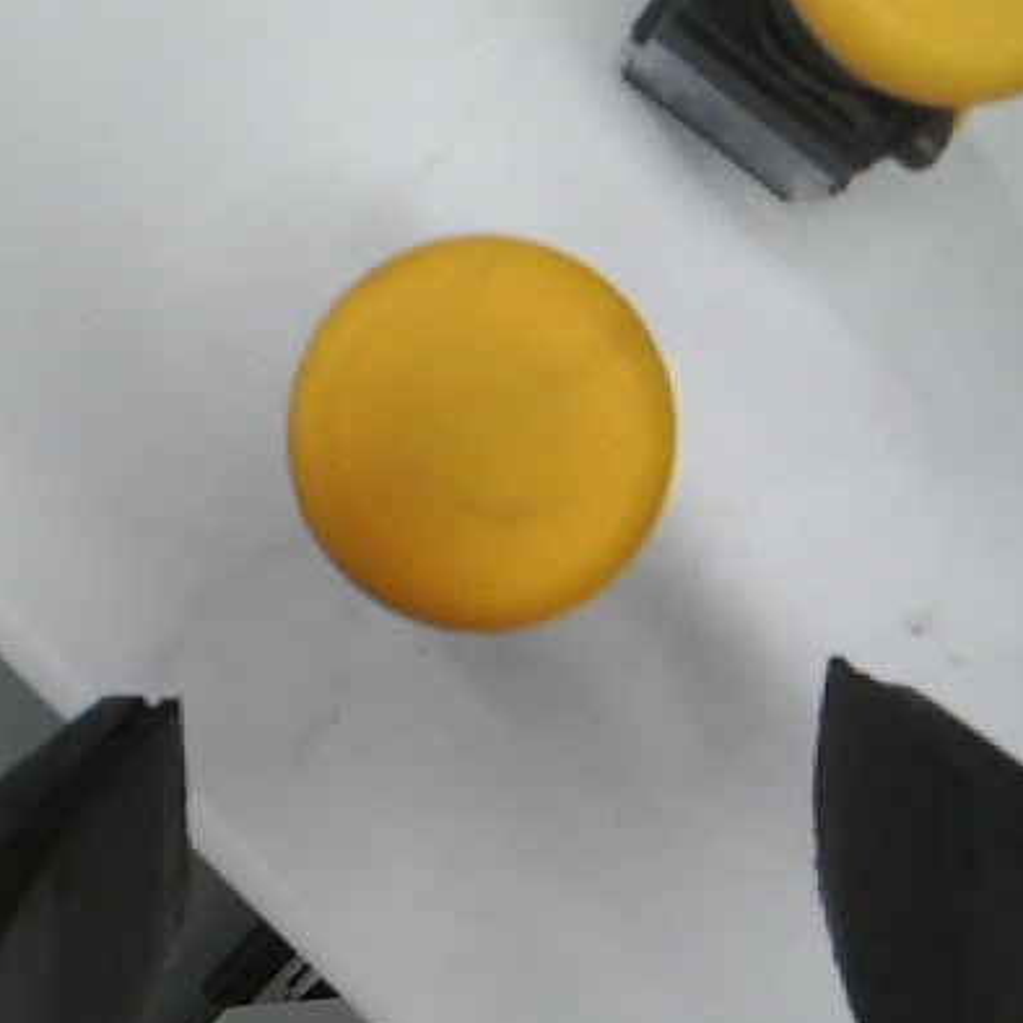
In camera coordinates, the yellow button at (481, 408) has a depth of twelve centimetres.
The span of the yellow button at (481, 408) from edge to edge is four centimetres.
